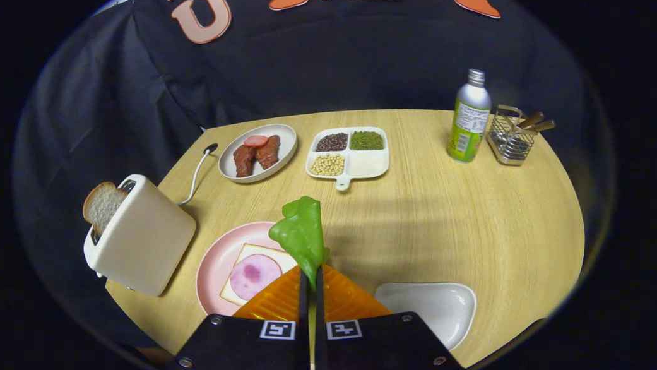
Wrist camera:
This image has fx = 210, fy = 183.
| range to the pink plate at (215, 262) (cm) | 27.2 |
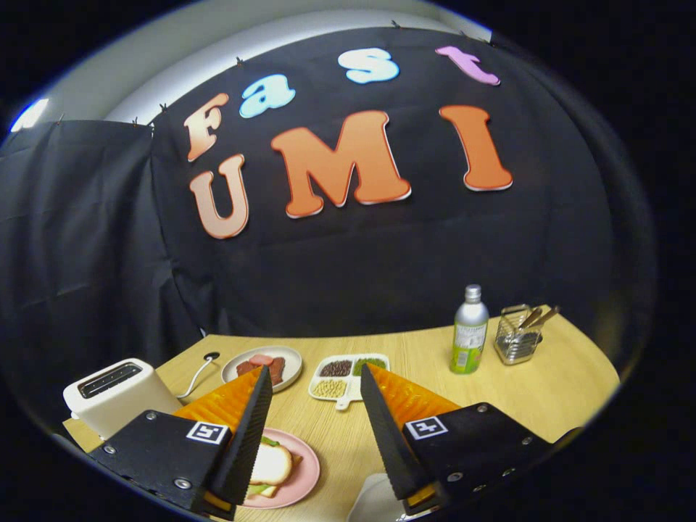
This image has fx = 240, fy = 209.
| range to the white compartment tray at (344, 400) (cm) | 34.4 |
